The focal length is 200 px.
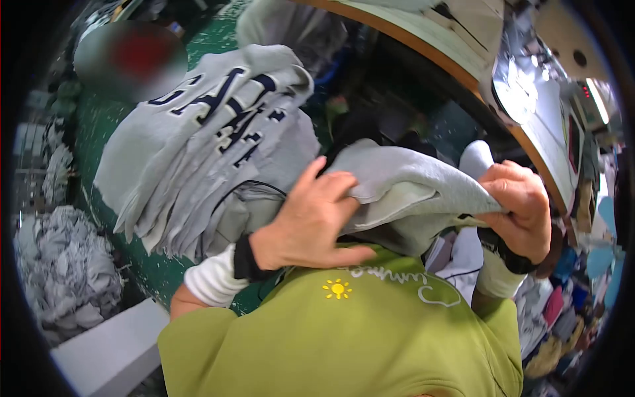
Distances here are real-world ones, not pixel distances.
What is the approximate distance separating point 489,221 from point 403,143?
0.864 m

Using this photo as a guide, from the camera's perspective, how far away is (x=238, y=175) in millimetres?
384

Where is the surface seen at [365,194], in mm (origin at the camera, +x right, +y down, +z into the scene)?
(51, -6, 225)

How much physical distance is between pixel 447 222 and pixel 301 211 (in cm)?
15.1

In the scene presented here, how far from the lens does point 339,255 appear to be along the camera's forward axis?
208mm

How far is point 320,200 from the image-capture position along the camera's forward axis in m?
0.222

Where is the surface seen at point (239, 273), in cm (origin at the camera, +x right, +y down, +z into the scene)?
(-9.3, 8.6, 21.2)

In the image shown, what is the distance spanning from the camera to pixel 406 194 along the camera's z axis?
174 mm

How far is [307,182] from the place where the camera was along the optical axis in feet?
0.805

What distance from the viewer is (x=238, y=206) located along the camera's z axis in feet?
1.359

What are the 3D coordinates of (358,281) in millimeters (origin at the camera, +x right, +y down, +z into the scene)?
(40, 84, 197)

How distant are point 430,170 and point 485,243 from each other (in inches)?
5.39

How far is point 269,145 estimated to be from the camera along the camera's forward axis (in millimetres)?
415

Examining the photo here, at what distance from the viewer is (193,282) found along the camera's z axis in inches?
8.56

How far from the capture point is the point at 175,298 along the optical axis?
20.4 cm

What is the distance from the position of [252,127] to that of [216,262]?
219mm
